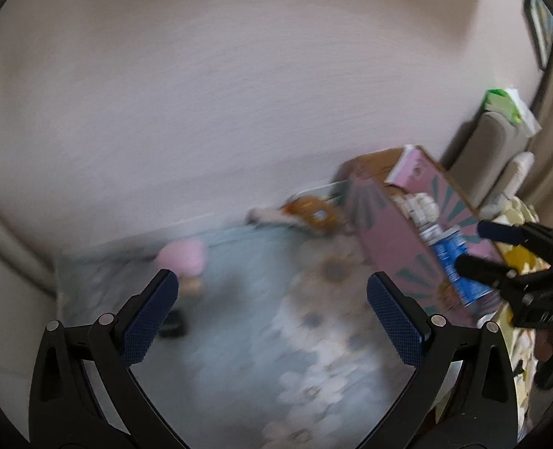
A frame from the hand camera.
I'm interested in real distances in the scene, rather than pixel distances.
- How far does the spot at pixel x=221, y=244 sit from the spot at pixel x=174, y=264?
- 0.081 m.
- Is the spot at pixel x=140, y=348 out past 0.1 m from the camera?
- No.
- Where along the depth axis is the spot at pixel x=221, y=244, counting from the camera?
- 0.310 m.
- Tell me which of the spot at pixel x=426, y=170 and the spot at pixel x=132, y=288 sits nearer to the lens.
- The spot at pixel x=132, y=288.
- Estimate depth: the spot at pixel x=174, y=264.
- 0.245 m.
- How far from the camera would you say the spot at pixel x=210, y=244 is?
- 0.306 m.
